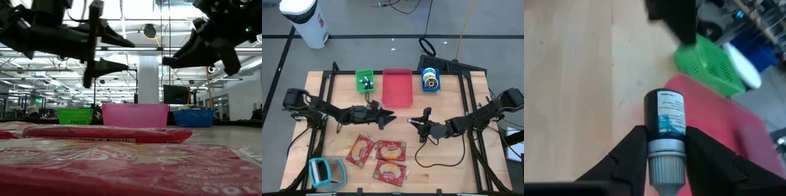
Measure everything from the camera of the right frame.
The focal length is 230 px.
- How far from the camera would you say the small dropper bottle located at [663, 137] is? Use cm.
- 9 centimetres
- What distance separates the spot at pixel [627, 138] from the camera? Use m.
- 0.09 metres
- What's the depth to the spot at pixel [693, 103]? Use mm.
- 382 millimetres
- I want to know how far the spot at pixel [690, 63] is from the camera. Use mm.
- 452 millimetres
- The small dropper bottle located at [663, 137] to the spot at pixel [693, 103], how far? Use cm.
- 29 centimetres
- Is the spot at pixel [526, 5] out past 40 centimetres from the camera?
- nope
